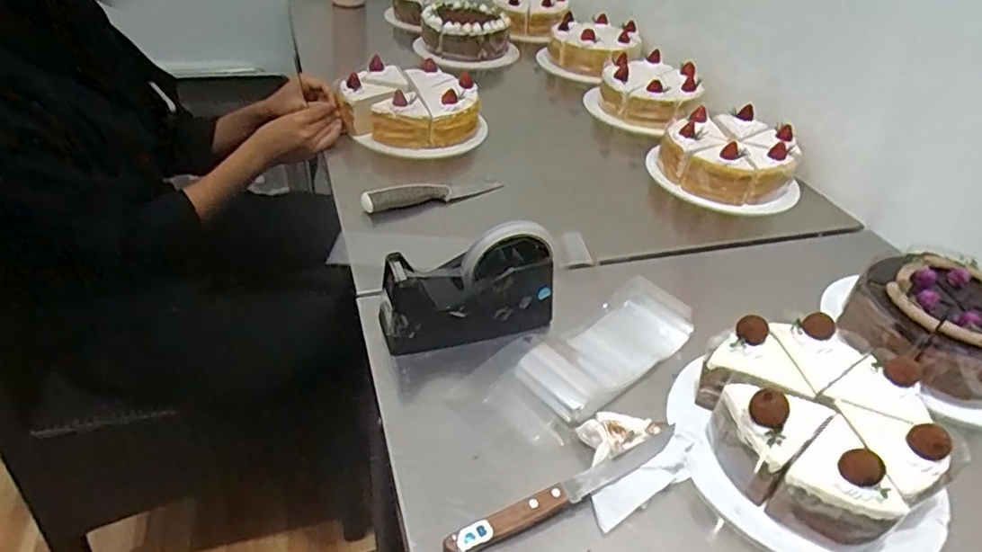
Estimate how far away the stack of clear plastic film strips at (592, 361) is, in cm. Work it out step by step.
Opposite edges: (530, 400), (674, 296)
Physical span ≈ 16.0 cm
Span in pixels = sqrt((674 - 530)^2 + (400 - 296)^2) = 178 px
Focal length ≈ 590 px
Depth = focal length * physical span / span in pixels = 590 * 16.0 / 178 = 53.0 cm
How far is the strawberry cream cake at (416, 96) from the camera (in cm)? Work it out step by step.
Opposite edges: (336, 93), (479, 108)
Physical span ≈ 21.9 cm
Span in pixels = sqrt((479 - 336)^2 + (108 - 93)^2) = 144 px
Depth = focal length * physical span / span in pixels = 590 * 21.9 / 144 = 89.7 cm
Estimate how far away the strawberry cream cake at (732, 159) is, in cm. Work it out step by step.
Opposite edges: (645, 159), (799, 159)
Physical span ≈ 21.8 cm
Span in pixels = 799 - 645 = 154 px
Depth = focal length * physical span / span in pixels = 590 * 21.8 / 154 = 83.5 cm
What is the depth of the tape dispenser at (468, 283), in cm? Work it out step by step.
Opposite edges: (379, 306), (553, 271)
Physical span ≈ 16.3 cm
Span in pixels = sqrt((553 - 379)^2 + (306 - 271)^2) = 177 px
Depth = focal length * physical span / span in pixels = 590 * 16.3 / 177 = 54.3 cm
